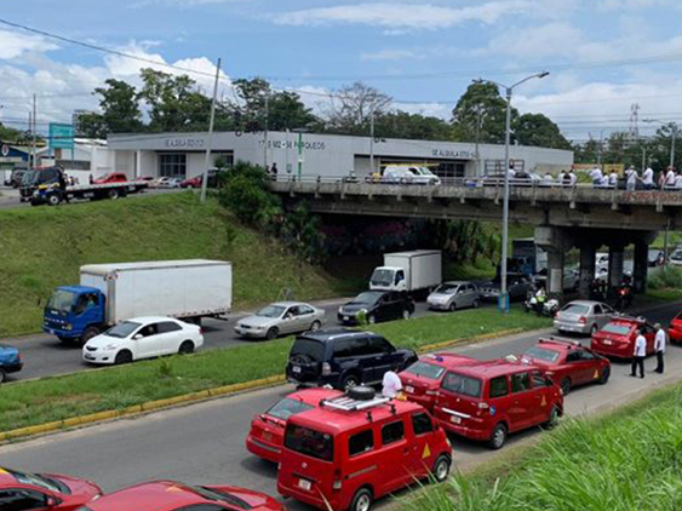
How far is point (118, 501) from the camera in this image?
815 centimetres

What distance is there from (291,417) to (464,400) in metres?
4.80

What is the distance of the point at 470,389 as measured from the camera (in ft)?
48.6

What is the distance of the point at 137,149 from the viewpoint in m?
71.3

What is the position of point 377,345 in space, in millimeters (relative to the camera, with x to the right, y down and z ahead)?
(938, 2319, 18915)

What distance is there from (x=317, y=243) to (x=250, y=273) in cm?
650

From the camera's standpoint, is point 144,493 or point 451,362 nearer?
point 144,493

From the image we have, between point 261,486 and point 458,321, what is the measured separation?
1842 centimetres

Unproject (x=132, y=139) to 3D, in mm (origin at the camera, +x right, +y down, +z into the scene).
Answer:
(-20081, -11174, 71407)

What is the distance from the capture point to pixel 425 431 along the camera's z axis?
1216 cm

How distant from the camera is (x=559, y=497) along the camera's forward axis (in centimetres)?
653

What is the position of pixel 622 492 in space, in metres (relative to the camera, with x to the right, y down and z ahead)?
(2.55, 2.15, 6.63)

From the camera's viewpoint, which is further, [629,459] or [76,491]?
[76,491]

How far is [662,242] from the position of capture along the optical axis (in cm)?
7755

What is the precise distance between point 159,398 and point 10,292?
16.4 metres

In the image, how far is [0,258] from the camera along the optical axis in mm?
32450

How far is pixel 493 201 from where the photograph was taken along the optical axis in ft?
129

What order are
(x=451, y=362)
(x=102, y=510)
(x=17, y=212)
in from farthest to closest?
1. (x=17, y=212)
2. (x=451, y=362)
3. (x=102, y=510)

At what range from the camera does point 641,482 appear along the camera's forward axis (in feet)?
22.6

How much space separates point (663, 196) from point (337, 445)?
1048 inches

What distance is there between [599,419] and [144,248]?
97.8ft

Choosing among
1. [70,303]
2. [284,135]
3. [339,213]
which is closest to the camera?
[70,303]

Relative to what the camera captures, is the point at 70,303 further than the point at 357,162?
No
